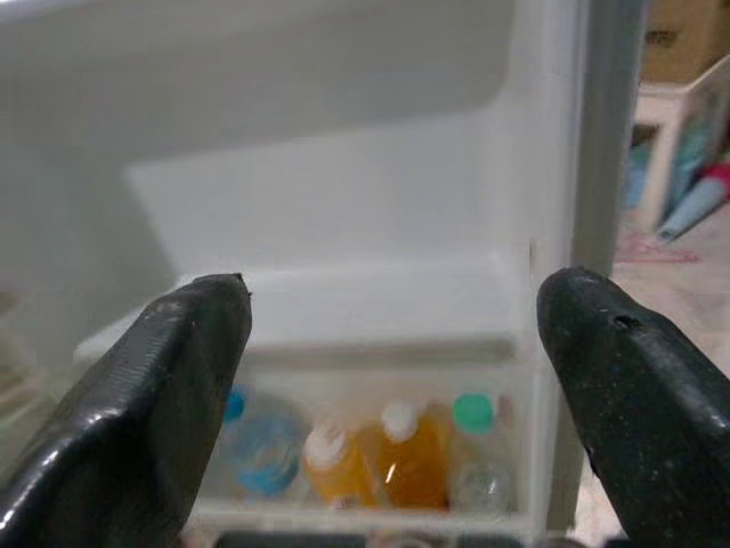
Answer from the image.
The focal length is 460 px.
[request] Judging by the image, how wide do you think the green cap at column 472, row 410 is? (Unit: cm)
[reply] About 3.1 cm.
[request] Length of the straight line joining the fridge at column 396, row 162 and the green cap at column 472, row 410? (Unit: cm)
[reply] About 20.2 cm.
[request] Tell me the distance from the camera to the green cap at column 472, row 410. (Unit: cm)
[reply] About 36.0 cm.
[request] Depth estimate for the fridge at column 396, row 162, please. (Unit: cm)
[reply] About 29.5 cm.
